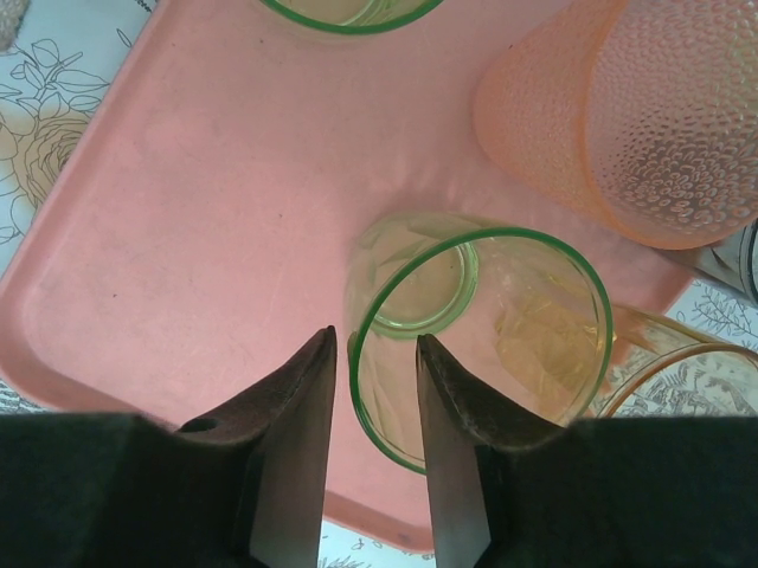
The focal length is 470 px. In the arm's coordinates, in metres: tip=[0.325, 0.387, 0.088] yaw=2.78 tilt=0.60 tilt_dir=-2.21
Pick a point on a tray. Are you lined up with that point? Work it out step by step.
Tray: pixel (179, 213)
Where the gripper would land if lowered straight down: (349, 278)
Error right in the picture ≈ -0.071 m
Error up in the picture ≈ 0.032 m
Picture right, in the arm's axes = (cos(yaw), sin(yaw)) = (cos(2.78), sin(2.78)) = (-0.935, 0.354)
Picture up, in the arm's axes = (-sin(yaw), cos(yaw)) = (-0.354, -0.935)
Move = error right * picture right + error up * picture up = -0.071 * (-0.935, 0.354) + 0.032 * (-0.354, -0.935) = (0.055, -0.055) m
New position = tip + move = (0.325, 0.387) + (0.055, -0.055) = (0.380, 0.332) m
Length of the move = sqrt(0.055^2 + (-0.055)^2) = 0.078 m
Lined up (within 0.02 m)? 0.078 >= 0.02, so no
